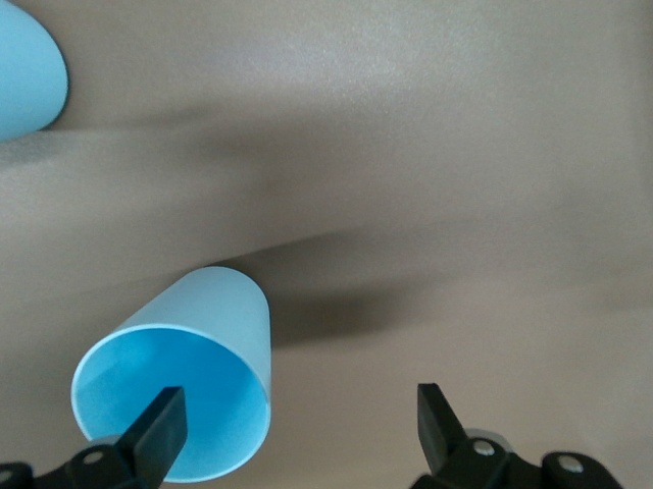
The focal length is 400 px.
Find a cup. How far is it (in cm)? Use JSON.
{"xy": [200, 361], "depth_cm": 21.9}
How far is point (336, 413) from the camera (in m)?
0.261
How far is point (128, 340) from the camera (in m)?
0.184
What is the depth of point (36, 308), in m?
0.232
